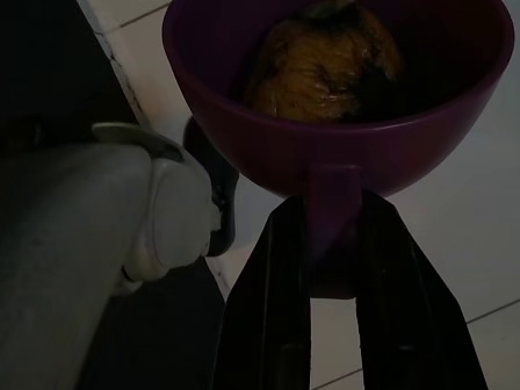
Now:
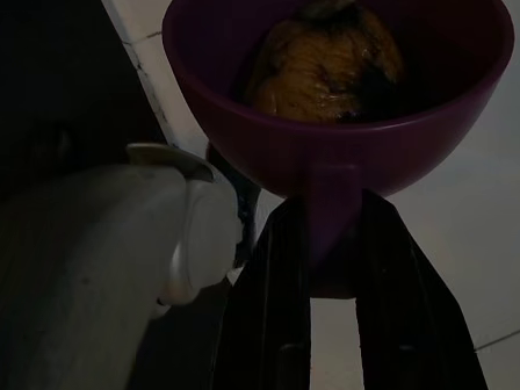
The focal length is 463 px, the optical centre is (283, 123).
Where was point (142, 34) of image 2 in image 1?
[114, 23]
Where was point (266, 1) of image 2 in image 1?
moved
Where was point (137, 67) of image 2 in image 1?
[110, 58]
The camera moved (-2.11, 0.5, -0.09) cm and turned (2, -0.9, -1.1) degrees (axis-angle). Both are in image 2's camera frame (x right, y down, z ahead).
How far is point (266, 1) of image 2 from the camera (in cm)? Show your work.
In image 1: it moved, so can't triangulate
Depth ≈ 16.1 cm
